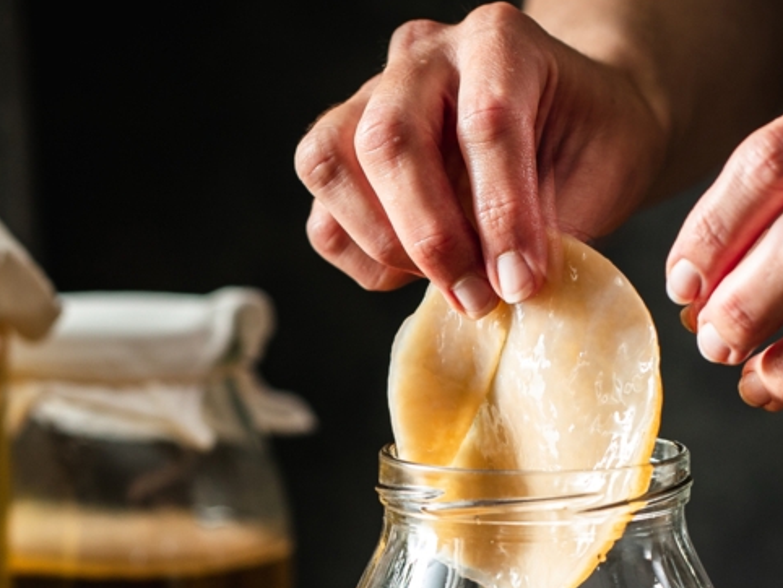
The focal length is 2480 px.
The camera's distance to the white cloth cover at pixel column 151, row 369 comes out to 0.951 m.
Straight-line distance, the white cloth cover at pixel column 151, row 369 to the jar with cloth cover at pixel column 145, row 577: 0.080 m.
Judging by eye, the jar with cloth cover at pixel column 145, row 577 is 0.943 m from the camera.
